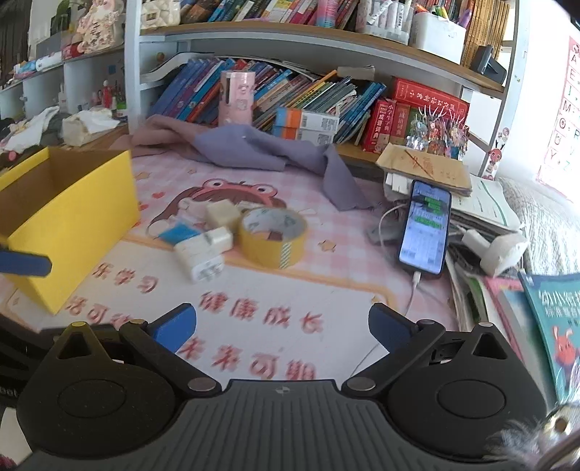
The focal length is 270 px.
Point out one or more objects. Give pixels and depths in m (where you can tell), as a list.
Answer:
- blue packet (178,232): 0.362 m
- phone (426,225): 0.375 m
- yellow tape roll (272,241)
- cream block (223,214): 0.379 m
- white charger plug (203,257): 0.311 m
- bookshelf (290,94): 0.616 m

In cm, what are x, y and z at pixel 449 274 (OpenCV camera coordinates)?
(26.0, 5.0, 35.9)

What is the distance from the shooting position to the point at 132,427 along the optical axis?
3.8 cm

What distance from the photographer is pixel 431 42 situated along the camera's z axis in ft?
1.247

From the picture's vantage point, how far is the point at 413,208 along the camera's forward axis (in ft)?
1.280

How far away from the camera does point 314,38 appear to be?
1.725 ft

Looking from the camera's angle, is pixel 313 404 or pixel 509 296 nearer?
pixel 313 404

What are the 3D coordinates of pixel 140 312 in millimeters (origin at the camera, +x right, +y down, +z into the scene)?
(-158, 80, 267)

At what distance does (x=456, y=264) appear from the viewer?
351 mm

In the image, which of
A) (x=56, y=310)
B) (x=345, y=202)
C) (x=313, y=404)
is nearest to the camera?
(x=313, y=404)

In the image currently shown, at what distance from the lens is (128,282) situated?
296 millimetres

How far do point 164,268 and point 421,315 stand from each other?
336 millimetres

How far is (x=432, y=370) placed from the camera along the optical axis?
0.056 m

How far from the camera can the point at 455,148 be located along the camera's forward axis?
1.798 feet

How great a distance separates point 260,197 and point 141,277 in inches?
10.18

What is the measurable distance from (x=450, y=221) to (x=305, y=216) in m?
0.250

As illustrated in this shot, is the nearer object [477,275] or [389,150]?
[477,275]

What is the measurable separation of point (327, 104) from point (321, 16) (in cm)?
22.9
